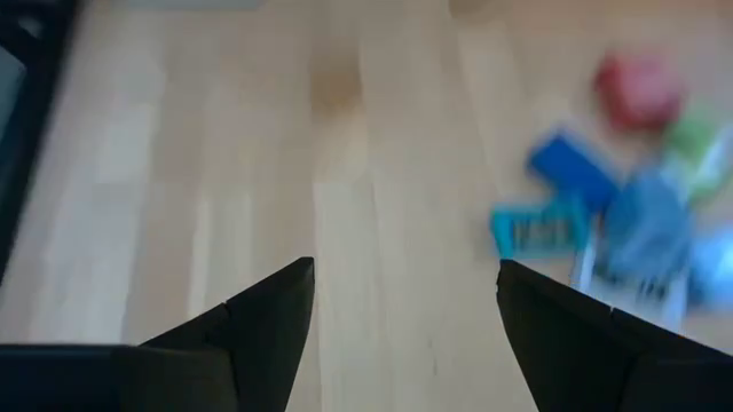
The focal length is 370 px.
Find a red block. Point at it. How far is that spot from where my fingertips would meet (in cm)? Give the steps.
Where the fingertips would meet: at (404, 274), depth ≈ 11.0 cm
Red block: at (643, 90), depth ≈ 27.8 cm
Forward = object depth − fingertip depth = 27.8 − 11.0 = 16.8 cm
Right of the fingertips ≈ 19.7 cm
Down from the fingertips ≈ -10.9 cm
Total distance = √(forward² + right² + down²) = √(16.8² + 19.7² + (-10.9)²) = 28.1 cm
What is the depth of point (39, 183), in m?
0.31
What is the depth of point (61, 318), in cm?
26.4
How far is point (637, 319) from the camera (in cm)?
7.0
